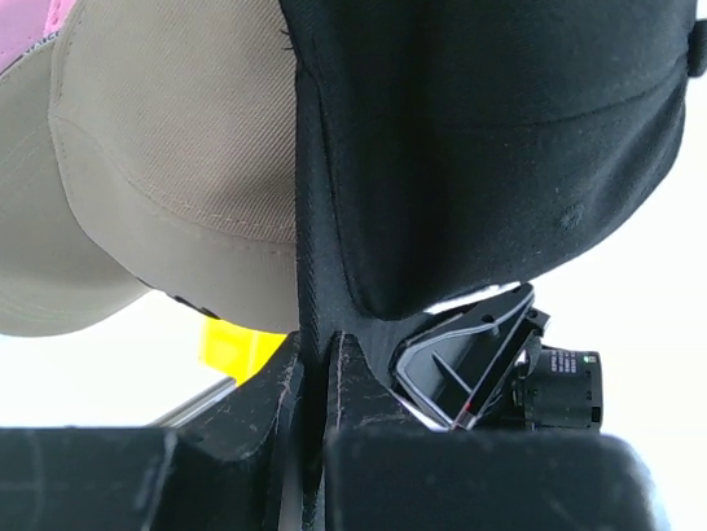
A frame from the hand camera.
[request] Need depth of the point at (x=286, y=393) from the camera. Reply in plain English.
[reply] About 0.095 m.
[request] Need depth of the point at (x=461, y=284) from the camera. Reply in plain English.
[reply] About 0.158 m.
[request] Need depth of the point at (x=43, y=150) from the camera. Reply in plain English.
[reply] About 0.193 m.
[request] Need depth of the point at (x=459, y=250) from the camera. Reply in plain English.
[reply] About 0.148 m.
